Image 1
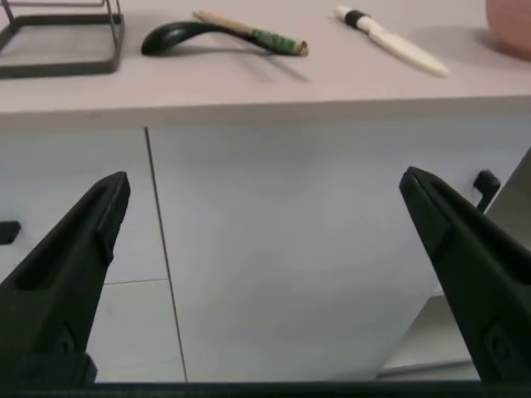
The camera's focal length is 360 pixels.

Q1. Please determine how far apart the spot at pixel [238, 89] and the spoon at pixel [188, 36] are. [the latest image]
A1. 9.8 centimeters

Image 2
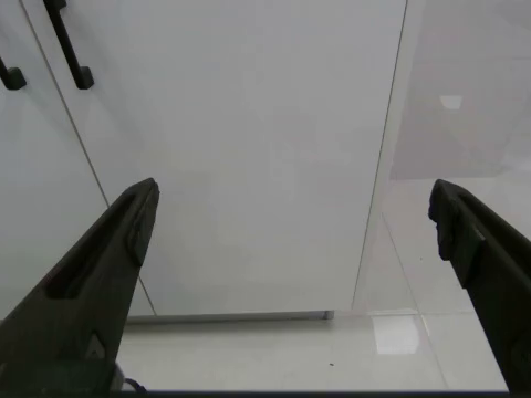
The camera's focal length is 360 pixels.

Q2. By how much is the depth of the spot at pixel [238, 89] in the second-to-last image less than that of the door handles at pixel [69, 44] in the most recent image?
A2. 6.4 centimeters

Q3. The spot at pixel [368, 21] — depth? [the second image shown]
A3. 36.1 centimeters

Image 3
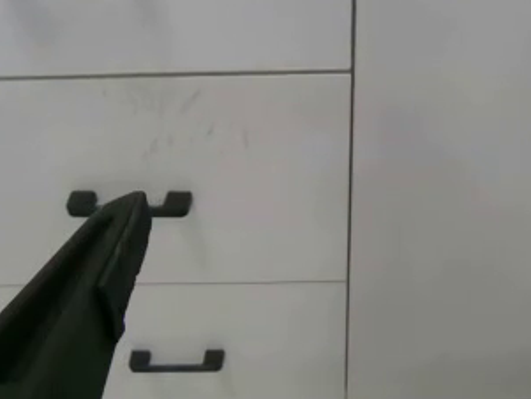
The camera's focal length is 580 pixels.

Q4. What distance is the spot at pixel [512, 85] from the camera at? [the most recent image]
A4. 42.2 centimeters

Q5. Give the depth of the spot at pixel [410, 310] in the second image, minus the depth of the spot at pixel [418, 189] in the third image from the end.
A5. 66.7 centimeters

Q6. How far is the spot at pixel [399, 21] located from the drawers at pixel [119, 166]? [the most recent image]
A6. 25.1 centimeters

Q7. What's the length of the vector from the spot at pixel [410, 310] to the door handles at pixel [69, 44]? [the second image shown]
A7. 78.6 centimeters

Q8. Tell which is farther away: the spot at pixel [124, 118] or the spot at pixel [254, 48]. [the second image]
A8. the spot at pixel [124, 118]

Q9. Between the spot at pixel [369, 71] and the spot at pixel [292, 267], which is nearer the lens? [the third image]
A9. the spot at pixel [369, 71]

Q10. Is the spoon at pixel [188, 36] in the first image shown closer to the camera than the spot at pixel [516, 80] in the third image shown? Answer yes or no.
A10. yes

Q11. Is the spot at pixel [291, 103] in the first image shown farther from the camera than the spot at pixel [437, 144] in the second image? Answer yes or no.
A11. no

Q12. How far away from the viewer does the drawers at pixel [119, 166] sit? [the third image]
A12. 49.8 centimeters

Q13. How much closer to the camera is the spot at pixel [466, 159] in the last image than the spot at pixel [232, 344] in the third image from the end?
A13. 9.5 centimeters

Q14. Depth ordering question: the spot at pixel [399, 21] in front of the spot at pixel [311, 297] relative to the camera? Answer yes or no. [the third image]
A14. yes

